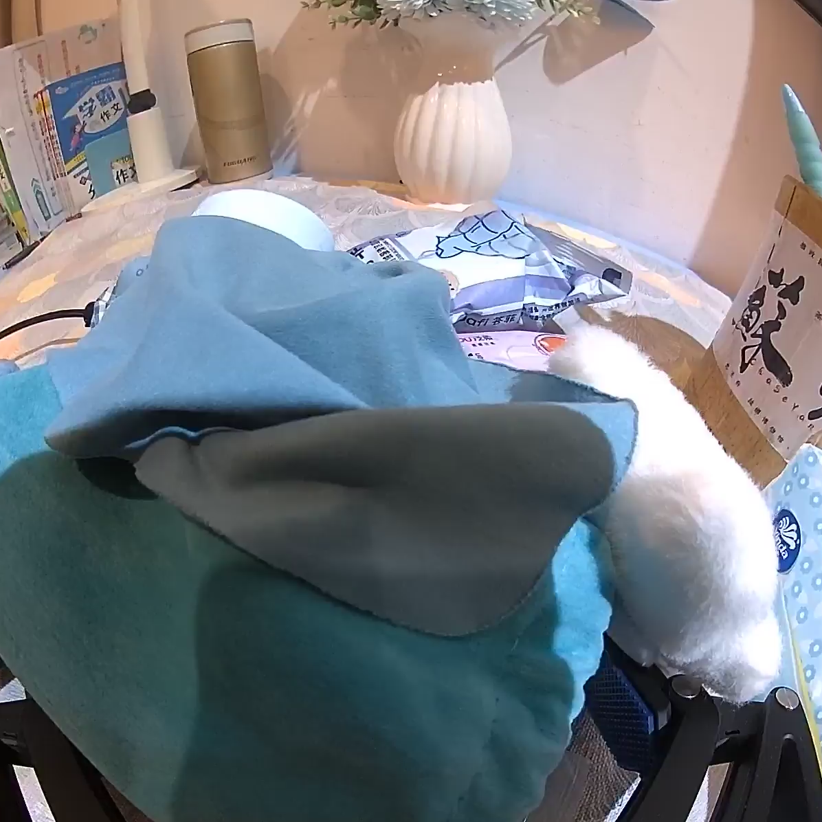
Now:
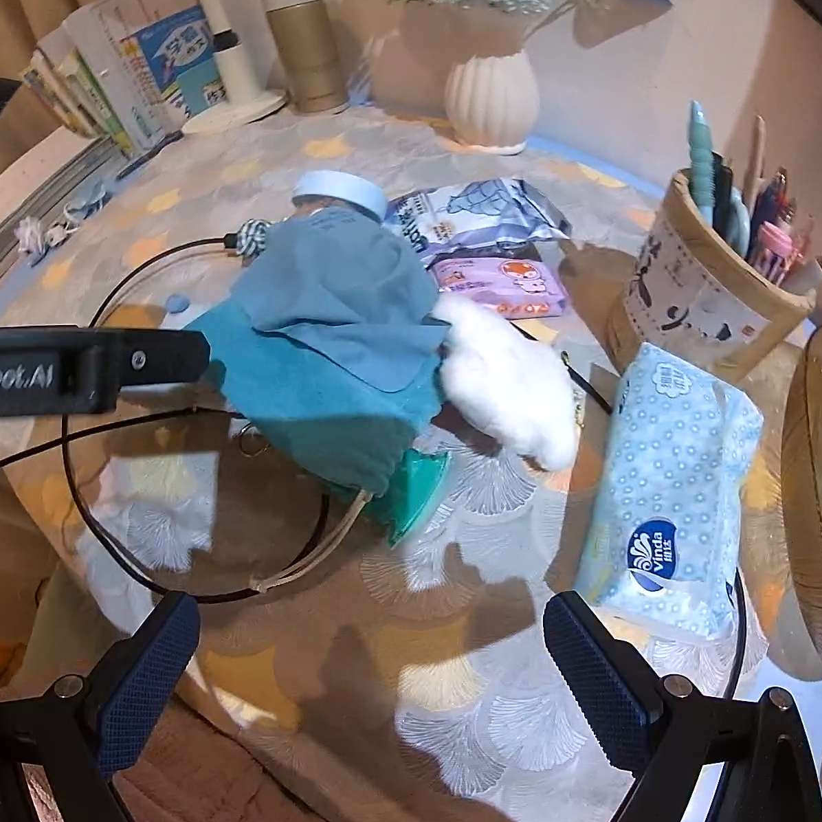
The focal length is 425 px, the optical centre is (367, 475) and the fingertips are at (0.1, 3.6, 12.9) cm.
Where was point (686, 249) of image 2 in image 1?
out of view
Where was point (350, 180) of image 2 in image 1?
[281, 204]
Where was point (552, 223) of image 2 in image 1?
[595, 273]
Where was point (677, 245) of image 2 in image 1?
out of view
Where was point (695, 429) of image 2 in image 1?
out of view
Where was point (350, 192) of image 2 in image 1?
[280, 221]
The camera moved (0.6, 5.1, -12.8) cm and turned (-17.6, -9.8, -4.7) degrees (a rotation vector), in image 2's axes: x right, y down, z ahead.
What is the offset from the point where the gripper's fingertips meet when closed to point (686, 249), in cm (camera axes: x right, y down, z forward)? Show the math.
In image 1: out of view, so can't triangulate
Depth by eye ≈ 13.3 cm
Right of the camera ≈ 14.7 cm
Down from the camera ≈ -10.4 cm
Offset = (right, down, depth) − fingertips = (14.7, -10.4, 13.3) − (0.1, 3.6, 12.9) = (14.6, -14.0, 0.4) cm
Between the fingers? no
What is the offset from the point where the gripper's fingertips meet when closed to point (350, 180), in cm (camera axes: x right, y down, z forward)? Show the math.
In image 1: (281, 204)
Lens distortion: too large to triangulate
Depth by eye ≈ 22.7 cm
Right of the camera ≈ -1.1 cm
Down from the camera ≈ -19.2 cm
Offset = (right, down, depth) − fingertips = (-1.1, -19.2, 22.7) − (0.1, 3.6, 12.9) = (-1.2, -22.8, 9.8) cm
Between the fingers? no
